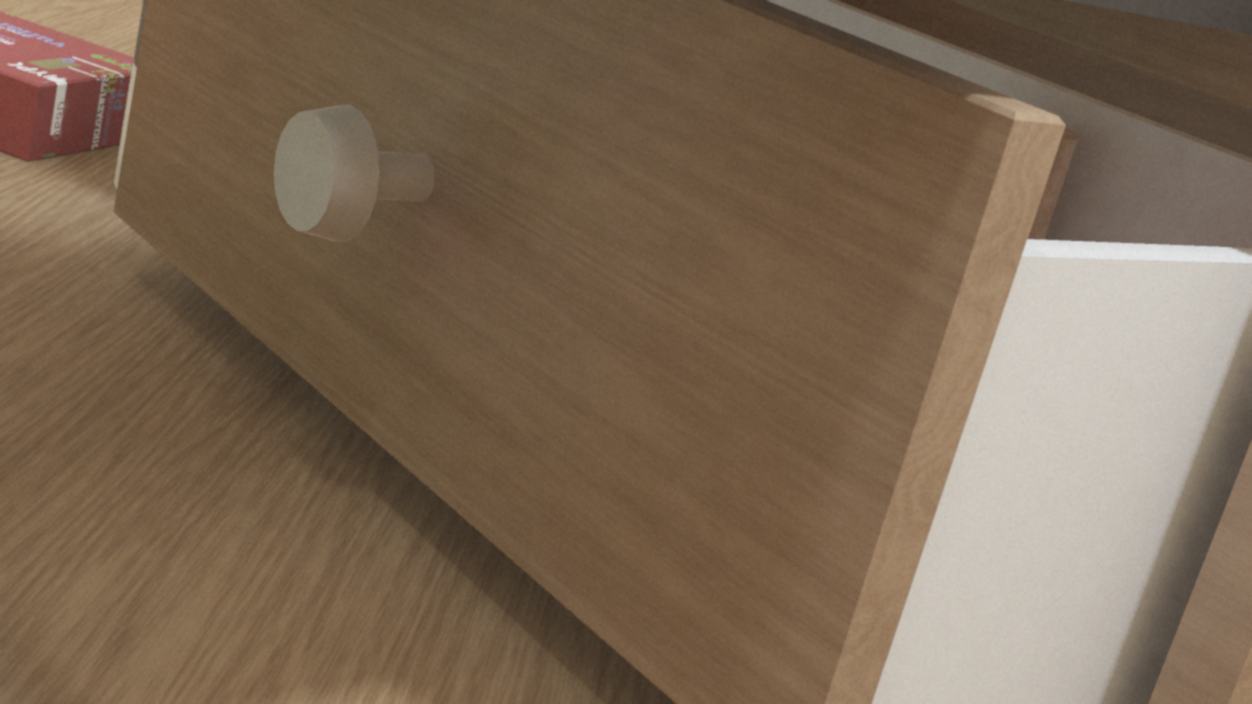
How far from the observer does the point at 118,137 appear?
608 mm

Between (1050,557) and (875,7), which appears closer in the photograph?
(1050,557)

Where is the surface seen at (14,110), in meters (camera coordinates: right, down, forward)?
(-0.195, -0.077, 0.564)

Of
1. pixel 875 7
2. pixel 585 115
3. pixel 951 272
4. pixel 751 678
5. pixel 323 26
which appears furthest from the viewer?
pixel 875 7

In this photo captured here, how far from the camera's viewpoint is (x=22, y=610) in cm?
31.8

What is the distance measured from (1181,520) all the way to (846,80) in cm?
11.7

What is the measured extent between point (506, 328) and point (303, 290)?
80 mm

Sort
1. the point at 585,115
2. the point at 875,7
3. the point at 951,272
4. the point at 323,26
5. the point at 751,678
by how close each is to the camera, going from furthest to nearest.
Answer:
1. the point at 875,7
2. the point at 323,26
3. the point at 585,115
4. the point at 751,678
5. the point at 951,272

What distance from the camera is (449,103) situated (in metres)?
0.363

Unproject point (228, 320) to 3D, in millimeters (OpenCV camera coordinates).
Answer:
(-108, -9, 480)

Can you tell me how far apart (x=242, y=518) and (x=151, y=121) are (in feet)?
0.473

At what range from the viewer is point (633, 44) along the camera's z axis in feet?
1.043

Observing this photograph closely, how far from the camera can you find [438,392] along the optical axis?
367 millimetres

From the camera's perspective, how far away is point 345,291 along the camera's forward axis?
0.395 metres

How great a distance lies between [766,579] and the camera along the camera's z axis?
294mm

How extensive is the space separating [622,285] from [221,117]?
16.1cm

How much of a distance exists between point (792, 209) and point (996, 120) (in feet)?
0.140

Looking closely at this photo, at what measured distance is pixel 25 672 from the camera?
11.82 inches

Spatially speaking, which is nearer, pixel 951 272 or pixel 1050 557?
pixel 951 272

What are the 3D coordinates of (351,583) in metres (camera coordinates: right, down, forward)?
(-0.055, 0.047, 0.358)

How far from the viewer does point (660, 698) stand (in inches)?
13.59

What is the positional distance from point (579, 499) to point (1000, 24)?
0.327 m
